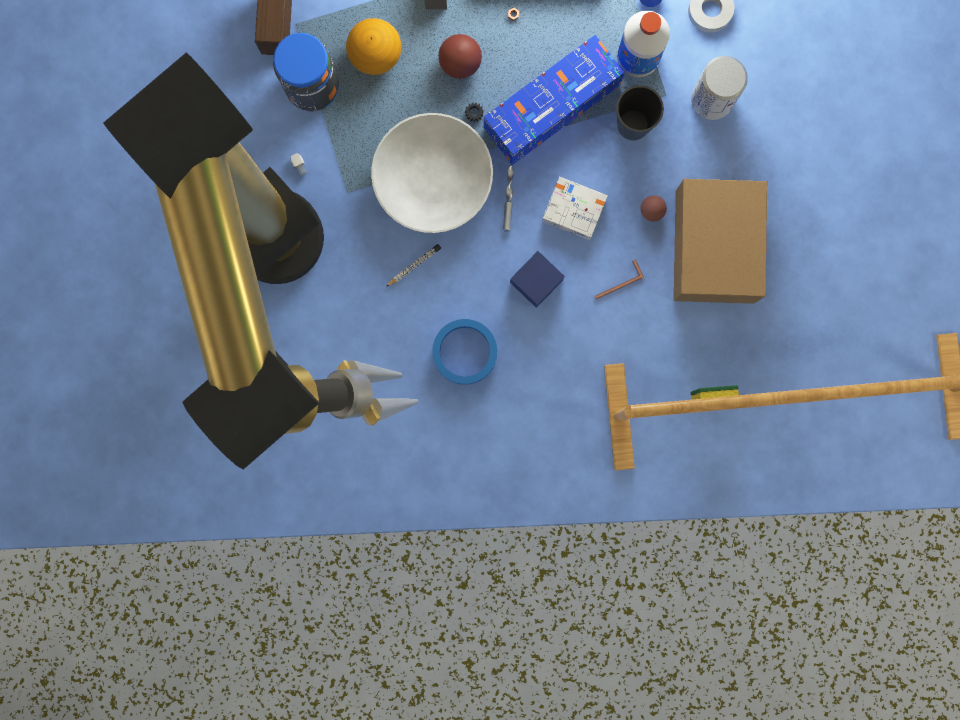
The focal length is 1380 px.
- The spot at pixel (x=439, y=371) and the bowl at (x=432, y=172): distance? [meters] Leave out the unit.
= 0.31
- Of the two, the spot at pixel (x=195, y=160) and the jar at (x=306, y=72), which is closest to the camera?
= spot at pixel (x=195, y=160)
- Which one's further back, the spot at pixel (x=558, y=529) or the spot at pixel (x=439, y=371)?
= spot at pixel (x=558, y=529)
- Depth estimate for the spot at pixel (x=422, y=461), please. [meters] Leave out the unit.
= 2.10
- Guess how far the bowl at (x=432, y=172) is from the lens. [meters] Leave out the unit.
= 2.13
